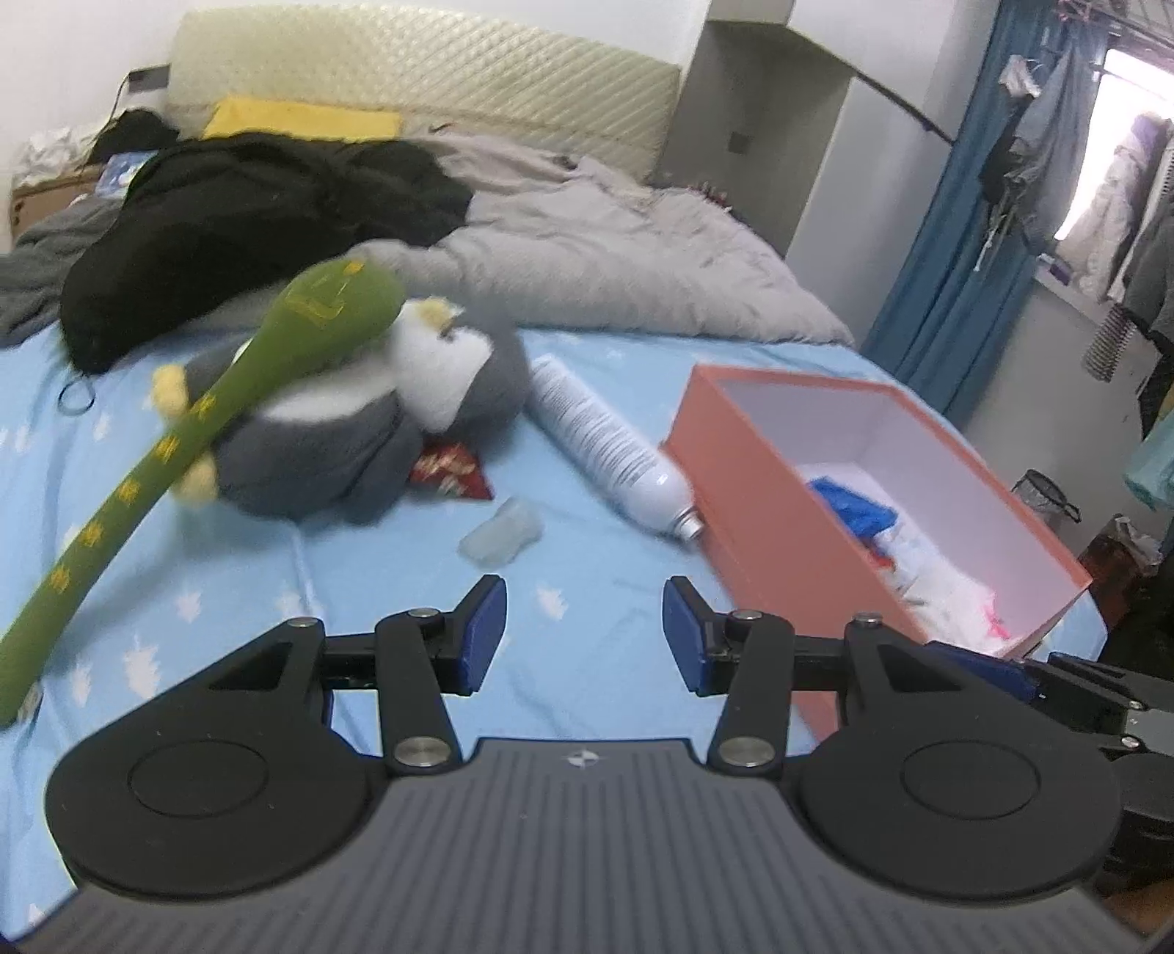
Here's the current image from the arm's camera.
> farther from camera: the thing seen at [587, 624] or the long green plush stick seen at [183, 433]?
thing seen at [587, 624]
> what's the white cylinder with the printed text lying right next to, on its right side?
the open pinkish-orange box
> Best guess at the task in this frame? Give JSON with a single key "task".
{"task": "picking up loose items and putting them in a box"}
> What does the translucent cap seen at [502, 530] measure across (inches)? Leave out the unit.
1.4
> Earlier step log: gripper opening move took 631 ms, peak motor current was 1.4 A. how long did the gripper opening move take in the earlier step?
631 ms
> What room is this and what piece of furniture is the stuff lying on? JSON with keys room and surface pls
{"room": "bedroom", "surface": "bed"}
